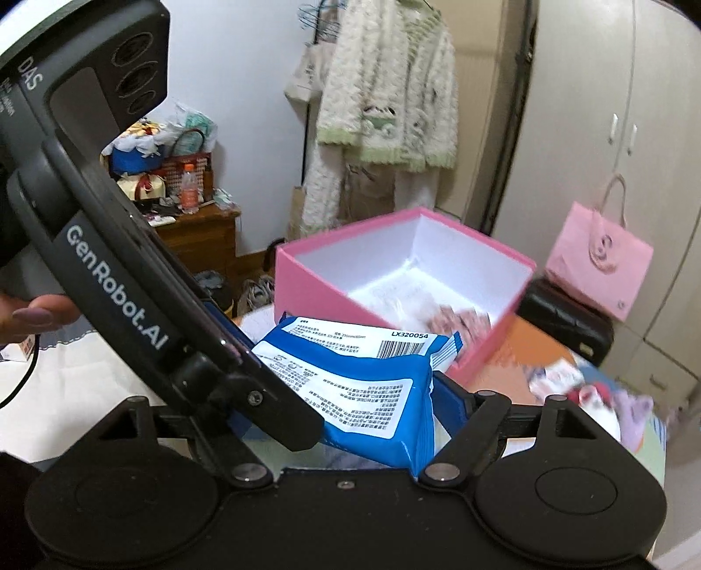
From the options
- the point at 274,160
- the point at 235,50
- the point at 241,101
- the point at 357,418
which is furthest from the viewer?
the point at 274,160

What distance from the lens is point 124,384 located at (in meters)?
0.533

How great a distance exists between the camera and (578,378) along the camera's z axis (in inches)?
13.59

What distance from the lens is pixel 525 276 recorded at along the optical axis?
40.8cm

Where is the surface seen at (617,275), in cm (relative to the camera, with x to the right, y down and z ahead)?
(80.3, -8.6, 71.2)

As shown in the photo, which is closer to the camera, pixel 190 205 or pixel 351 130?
pixel 351 130

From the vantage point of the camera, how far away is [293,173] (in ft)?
5.099

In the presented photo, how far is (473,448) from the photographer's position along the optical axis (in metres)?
0.062

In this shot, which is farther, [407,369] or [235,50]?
[235,50]

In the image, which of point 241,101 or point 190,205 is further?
point 241,101

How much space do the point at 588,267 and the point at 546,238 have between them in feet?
0.691

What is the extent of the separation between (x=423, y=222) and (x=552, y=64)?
0.875m

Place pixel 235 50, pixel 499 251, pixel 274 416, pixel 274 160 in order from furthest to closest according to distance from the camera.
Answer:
1. pixel 274 160
2. pixel 235 50
3. pixel 499 251
4. pixel 274 416

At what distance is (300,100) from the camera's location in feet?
4.332

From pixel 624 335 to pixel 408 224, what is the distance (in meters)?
0.971

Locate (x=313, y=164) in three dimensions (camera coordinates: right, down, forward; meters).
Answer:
(-0.106, -0.462, 1.006)

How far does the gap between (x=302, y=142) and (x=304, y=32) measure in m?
0.579

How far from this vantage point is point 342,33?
29.23 inches

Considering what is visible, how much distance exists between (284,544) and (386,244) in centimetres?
45.3

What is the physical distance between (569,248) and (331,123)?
806mm

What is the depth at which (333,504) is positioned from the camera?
1.92 inches

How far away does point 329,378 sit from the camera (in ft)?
0.474

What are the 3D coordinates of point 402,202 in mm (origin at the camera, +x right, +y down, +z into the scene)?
(241, -426, 1306)
